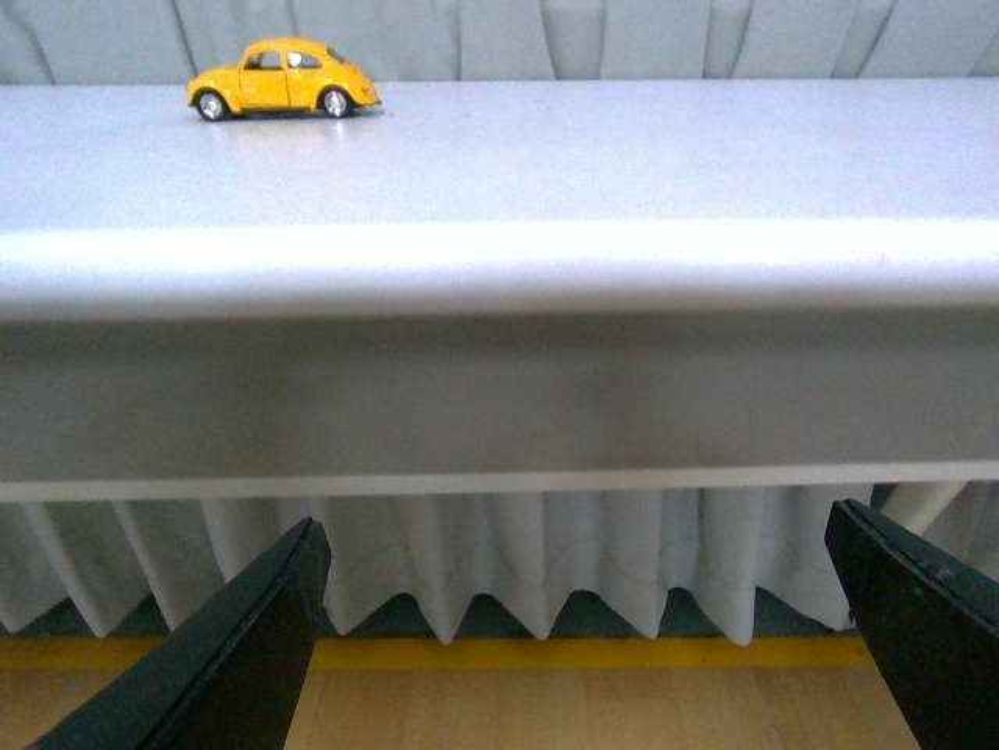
The distance from the fingertips to the beetle toy at <286, 78> is thirty-seven centimetres.
